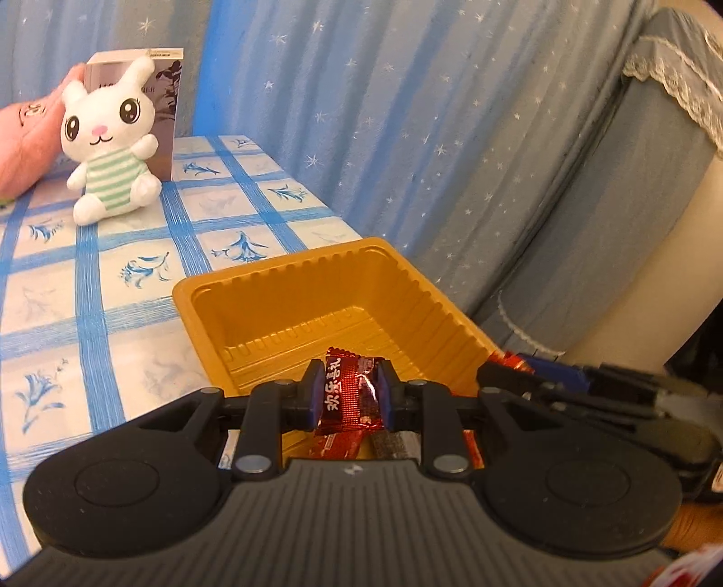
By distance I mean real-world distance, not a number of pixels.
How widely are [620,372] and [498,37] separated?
2.813 feet

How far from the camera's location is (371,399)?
0.139 m

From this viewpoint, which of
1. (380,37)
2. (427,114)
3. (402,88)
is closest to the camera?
(380,37)

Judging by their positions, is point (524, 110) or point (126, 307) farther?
point (524, 110)

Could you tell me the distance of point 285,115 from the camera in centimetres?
62.3

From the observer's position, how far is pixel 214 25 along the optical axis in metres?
0.447

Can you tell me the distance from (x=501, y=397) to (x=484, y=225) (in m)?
1.104

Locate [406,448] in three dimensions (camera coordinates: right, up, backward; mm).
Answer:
(38, -116, -220)

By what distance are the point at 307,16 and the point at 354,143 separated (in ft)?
0.992

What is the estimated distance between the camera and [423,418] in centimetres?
8.0

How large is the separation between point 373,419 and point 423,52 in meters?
0.739

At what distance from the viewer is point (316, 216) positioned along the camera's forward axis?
0.453m

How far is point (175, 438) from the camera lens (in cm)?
6.4

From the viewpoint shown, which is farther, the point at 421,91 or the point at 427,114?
the point at 427,114

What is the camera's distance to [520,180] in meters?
0.974

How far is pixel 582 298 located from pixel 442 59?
2.694 feet

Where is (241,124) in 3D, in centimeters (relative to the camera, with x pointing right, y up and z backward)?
(-22.9, 33.3, -61.6)

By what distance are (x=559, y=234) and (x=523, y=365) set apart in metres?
0.980

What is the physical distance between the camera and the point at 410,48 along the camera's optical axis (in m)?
0.555

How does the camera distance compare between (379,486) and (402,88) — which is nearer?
(379,486)

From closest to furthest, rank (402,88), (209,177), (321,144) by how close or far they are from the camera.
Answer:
1. (209,177)
2. (402,88)
3. (321,144)

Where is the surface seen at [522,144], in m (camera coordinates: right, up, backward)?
(0.533, 0.443, -0.903)

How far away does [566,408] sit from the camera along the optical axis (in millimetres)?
120
